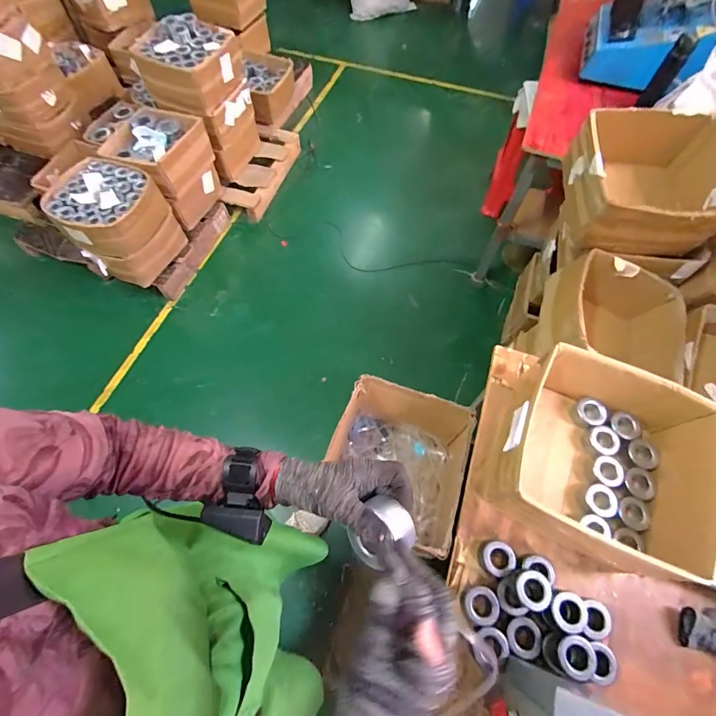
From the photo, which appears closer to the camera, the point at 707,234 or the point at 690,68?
the point at 707,234

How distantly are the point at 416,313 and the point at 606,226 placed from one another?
82.6 centimetres

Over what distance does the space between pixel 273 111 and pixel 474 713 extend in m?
2.454

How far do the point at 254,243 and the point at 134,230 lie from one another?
0.548m

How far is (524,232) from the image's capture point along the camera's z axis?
1.530 m

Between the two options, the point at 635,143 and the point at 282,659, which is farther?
the point at 635,143

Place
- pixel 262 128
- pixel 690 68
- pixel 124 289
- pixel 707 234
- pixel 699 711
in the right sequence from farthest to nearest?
pixel 262 128
pixel 124 289
pixel 690 68
pixel 707 234
pixel 699 711

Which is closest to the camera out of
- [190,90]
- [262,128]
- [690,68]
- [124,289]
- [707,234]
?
[707,234]

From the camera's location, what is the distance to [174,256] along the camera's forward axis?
5.376 ft

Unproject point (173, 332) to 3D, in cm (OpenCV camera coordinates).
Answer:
(-80.4, -10.9, 164.5)

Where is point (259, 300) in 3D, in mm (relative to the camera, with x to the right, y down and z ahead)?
(-459, -270, 1752)

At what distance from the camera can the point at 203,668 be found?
0.328 m

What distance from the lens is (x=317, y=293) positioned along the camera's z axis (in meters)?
1.769

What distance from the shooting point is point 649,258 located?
100.8cm

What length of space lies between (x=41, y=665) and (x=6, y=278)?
2.198 metres

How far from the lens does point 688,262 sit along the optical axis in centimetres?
100.9

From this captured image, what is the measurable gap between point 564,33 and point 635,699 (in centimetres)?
203.4

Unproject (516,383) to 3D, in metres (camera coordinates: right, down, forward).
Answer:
(0.366, 0.059, 0.871)

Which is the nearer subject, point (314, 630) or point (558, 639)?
point (558, 639)

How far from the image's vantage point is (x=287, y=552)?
28.11 inches

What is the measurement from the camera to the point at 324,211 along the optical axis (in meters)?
1.970

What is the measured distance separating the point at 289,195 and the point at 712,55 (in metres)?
1.664

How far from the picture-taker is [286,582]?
48.89 inches
